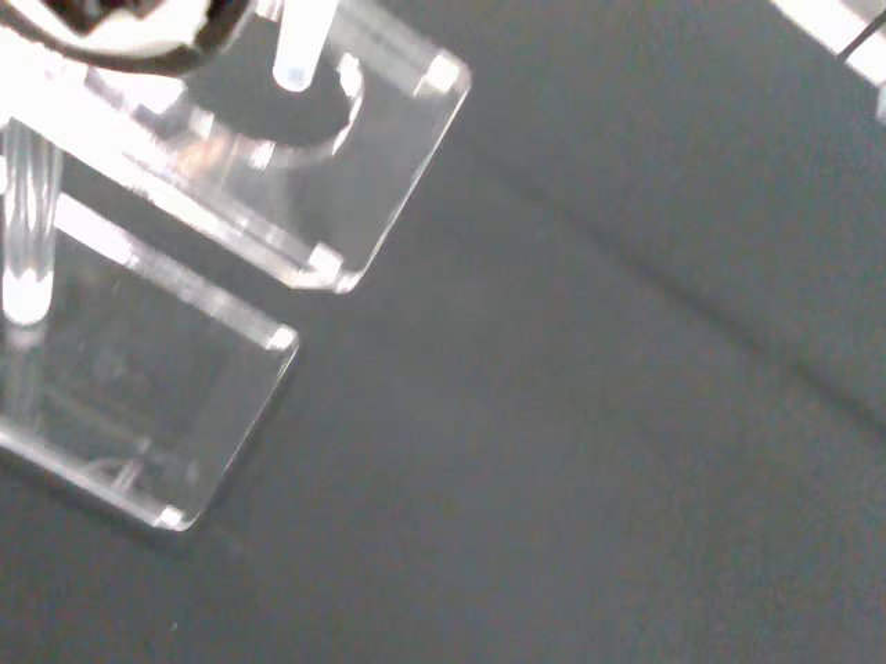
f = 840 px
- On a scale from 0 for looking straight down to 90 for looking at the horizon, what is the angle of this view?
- 36 degrees
